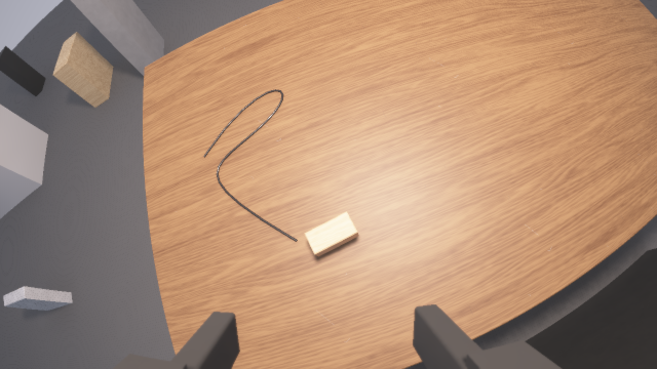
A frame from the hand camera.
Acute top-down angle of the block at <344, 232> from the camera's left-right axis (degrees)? 26°
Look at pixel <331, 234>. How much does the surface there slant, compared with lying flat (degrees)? 0°
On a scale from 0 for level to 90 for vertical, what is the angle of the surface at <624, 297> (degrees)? 90°
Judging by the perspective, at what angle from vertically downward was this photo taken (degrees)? 21°
